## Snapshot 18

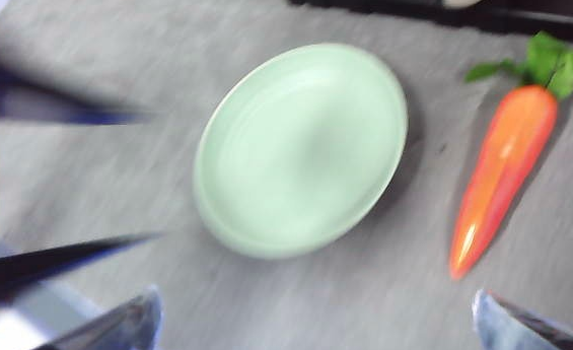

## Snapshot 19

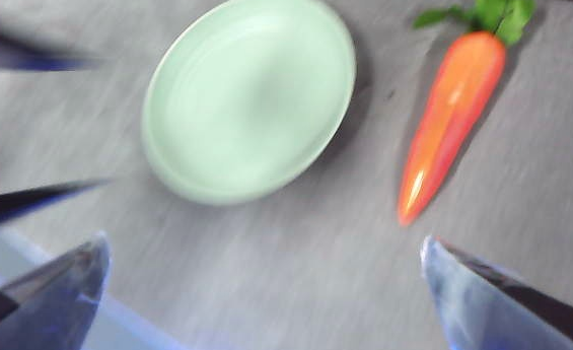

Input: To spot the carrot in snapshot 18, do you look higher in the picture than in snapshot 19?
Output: no
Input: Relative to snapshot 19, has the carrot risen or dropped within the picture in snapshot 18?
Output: dropped
